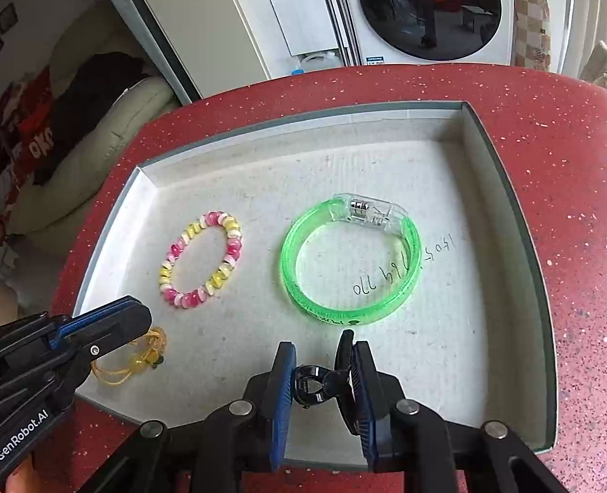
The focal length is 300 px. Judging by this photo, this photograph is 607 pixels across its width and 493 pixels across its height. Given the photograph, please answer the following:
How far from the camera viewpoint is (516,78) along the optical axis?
0.229m

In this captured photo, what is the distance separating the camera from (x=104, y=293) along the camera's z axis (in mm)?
206

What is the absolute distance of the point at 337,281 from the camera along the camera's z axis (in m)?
0.161

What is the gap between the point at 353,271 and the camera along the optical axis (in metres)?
0.161

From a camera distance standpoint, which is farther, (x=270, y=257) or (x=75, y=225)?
(x=75, y=225)

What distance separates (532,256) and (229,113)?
335 mm

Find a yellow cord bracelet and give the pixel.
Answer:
(136, 358)

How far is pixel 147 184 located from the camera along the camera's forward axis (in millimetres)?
265

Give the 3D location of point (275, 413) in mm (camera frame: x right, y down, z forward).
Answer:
(-9, 47, 74)

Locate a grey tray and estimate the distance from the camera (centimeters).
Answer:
[541,315], 9.2 centimeters

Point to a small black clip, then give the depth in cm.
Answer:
[312, 382], 11.3 cm

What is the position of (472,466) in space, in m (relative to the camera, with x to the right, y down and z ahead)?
(0.046, 0.059, 0.054)

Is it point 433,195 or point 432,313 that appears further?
point 433,195

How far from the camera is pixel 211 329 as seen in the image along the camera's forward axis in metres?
0.169

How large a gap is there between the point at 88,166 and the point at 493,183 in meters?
0.990

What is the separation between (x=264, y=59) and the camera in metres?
0.790

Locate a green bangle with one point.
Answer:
[351,263]

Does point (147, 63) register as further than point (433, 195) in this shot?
Yes

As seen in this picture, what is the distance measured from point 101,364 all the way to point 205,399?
0.113 meters

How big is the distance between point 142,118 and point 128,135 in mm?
93

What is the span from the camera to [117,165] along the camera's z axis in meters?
0.370
